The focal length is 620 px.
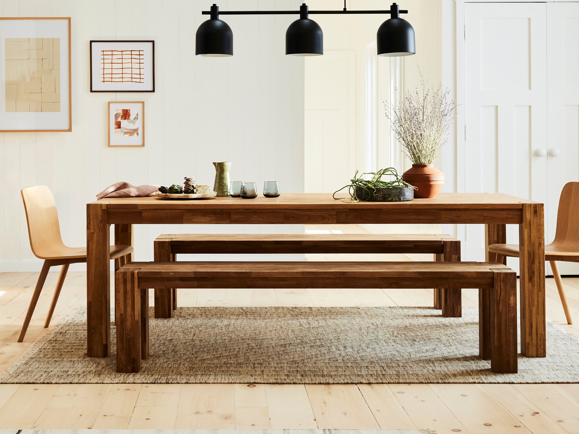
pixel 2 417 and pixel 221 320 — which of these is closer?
pixel 2 417

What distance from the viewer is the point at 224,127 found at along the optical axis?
5193 mm

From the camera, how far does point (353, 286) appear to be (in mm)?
2578

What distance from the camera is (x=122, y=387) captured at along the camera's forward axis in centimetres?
242

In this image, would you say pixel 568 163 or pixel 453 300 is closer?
pixel 453 300

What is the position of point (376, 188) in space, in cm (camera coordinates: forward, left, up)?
(272, -39, 13)

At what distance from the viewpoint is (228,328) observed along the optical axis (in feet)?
10.8

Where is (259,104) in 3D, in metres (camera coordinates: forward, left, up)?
(5.20, 0.25, 0.95)

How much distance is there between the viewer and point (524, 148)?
475 cm

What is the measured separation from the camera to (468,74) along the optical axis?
15.5 feet

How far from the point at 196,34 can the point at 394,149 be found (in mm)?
3601

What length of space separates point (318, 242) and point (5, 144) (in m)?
3.12

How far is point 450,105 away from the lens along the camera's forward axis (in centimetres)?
459

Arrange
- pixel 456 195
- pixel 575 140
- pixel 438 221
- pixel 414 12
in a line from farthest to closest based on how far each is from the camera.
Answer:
pixel 414 12 → pixel 575 140 → pixel 456 195 → pixel 438 221

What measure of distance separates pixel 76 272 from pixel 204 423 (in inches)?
136

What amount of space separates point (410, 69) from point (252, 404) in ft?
13.7

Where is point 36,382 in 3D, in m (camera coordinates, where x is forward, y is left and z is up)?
(2.47, 1.00, -0.65)

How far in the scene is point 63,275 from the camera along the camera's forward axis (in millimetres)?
3254

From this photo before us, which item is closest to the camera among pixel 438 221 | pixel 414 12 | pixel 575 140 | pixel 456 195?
pixel 438 221

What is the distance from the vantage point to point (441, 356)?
2.76 meters

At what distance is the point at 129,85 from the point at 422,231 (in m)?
2.86

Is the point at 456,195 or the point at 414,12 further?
the point at 414,12

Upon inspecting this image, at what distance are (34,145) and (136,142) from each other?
83 cm
